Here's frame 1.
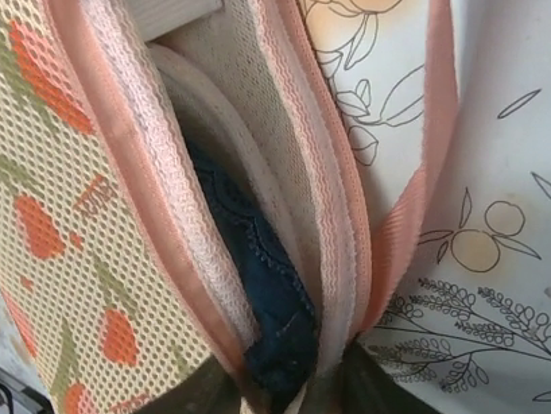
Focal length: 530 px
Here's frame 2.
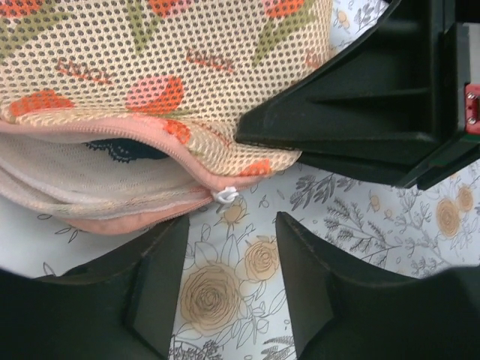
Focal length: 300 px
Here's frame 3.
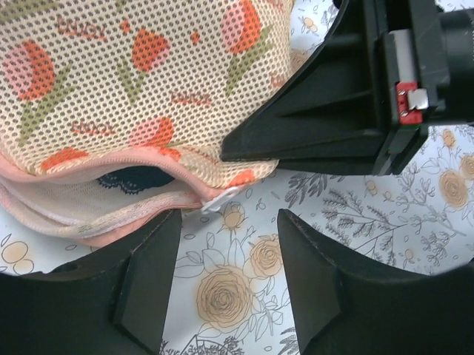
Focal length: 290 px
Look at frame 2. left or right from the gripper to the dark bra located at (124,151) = left
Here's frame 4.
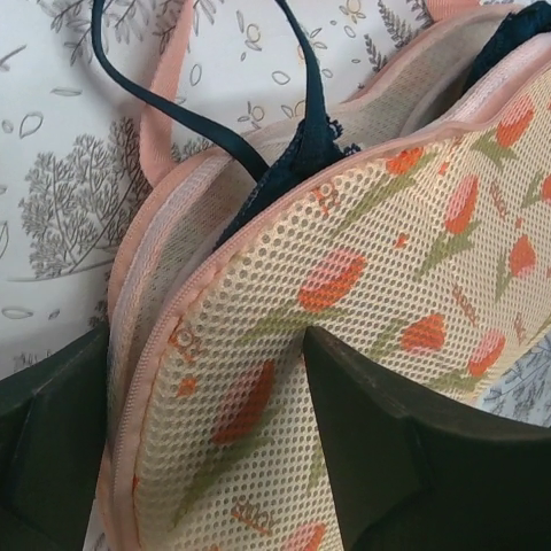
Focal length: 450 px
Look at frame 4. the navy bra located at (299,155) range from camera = 13.2 cm
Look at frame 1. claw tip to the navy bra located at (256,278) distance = 3.0 cm
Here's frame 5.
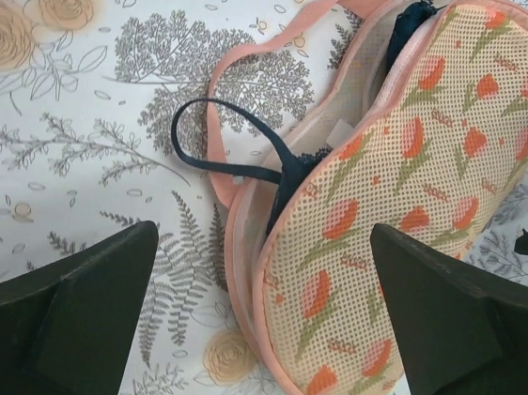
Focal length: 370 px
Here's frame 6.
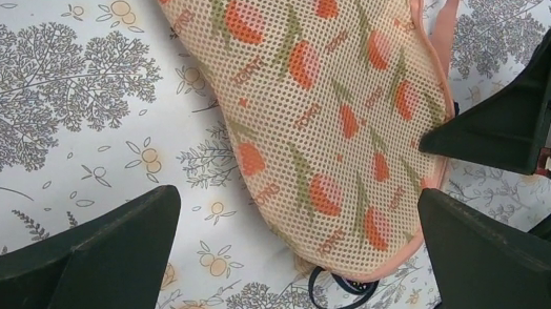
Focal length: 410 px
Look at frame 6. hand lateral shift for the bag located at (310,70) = 0.6 cm to the right
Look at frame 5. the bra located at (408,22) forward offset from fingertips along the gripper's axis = 15.2 cm
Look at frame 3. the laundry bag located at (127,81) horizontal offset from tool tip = 5.5 cm to the left
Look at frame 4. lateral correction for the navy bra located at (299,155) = 2.6 cm to the right
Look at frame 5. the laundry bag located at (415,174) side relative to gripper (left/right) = right
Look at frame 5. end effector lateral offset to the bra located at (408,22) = 9.2 cm to the right
